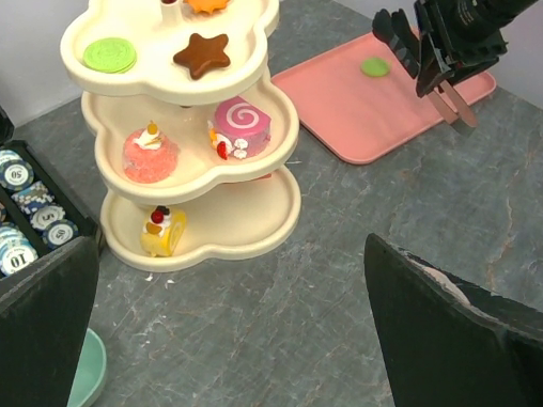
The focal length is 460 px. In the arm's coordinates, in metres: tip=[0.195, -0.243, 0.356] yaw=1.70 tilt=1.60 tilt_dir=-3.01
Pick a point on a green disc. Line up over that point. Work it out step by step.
Green disc: pixel (109, 55)
Spot straight below the gripper: below the picture
Gap right in the picture ≈ -0.106 m
Gap up in the picture ≈ 0.262 m
Picture right, in the arm's axes = (cos(yaw), sin(yaw)) = (cos(1.70), sin(1.70)) = (-0.129, 0.992)
Picture up, in the arm's axes = (-sin(yaw), cos(yaw)) = (-0.992, -0.129)
Move = gap right · picture right + gap up · picture up = -0.106 · (-0.129, 0.992) + 0.262 · (-0.992, -0.129) = (-0.246, -0.139) m
New position = tip + move = (0.195, -0.243) + (-0.246, -0.139) = (-0.051, -0.382) m
Length of the move = √((-0.246)² + (-0.139)²) = 0.283 m
Lined up already (within 0.02 m)? 0.283 ≥ 0.02, so no
